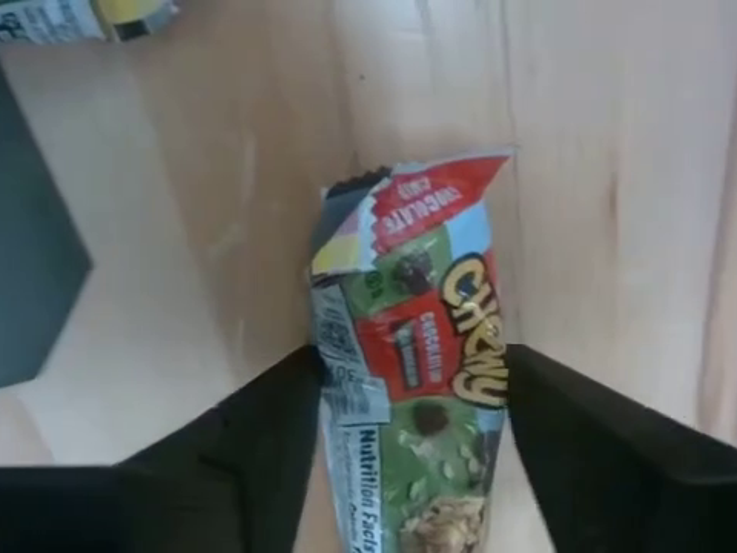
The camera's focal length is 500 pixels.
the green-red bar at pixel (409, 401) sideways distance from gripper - 0.2 cm to the left
